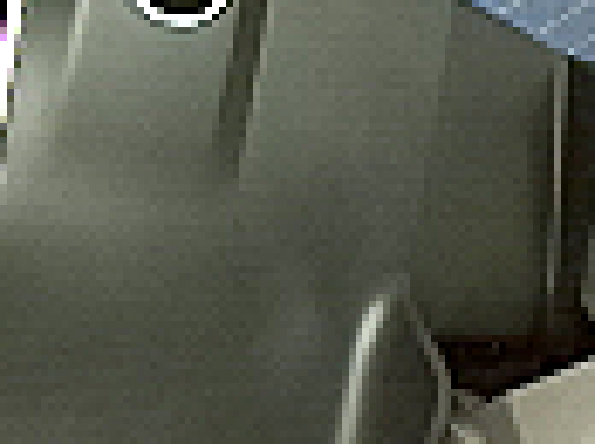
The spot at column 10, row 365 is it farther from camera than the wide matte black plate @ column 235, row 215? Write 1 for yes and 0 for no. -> 0
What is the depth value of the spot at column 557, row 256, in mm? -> It's roughly 483 millimeters from the lens.
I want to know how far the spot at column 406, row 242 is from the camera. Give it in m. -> It's roughly 0.353 meters from the lens.
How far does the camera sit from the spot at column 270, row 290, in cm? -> It's 30.9 centimeters away.
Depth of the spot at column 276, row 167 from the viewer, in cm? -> I'd estimate 30.7 centimeters.
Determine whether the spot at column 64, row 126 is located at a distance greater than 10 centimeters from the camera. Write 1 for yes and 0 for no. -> 1
